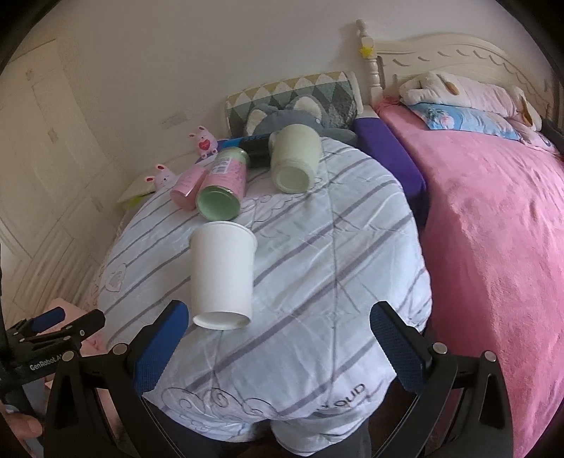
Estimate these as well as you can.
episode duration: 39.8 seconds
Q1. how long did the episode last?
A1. it lasted 39.8 seconds.

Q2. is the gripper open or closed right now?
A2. the gripper is open.

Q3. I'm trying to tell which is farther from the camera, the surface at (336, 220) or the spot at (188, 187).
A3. I'd go with the spot at (188, 187).

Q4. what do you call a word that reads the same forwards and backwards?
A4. a palindrome

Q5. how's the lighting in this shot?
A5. soft and fairly bright

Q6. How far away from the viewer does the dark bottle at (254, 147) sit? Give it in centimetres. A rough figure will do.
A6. It's about 37 cm away.

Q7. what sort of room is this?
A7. a bedroom

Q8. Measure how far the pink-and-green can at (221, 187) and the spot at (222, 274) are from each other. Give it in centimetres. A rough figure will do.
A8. It's about 15 cm.

